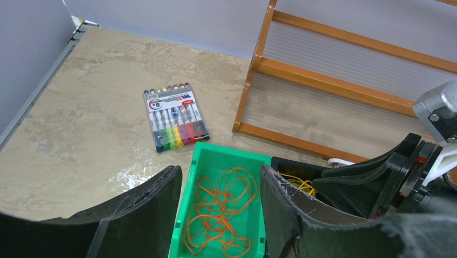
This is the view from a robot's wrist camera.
<question>Would the marker pack make it through a 200 millimetres-wide passage? Answer yes or no.</question>
<answer>yes</answer>
<question>What's the distance from my viewpoint to the marker pack, in mm? Digits only.</question>
<answer>443</answer>
